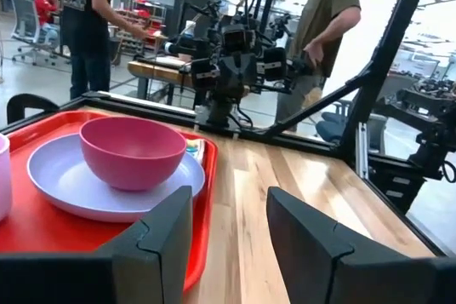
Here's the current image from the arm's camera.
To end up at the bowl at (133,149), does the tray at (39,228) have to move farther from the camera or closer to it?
Farther.

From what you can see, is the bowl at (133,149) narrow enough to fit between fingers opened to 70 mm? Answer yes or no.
No.

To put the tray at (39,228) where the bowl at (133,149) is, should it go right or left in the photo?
Right.

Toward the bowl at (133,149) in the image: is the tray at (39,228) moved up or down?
Up.

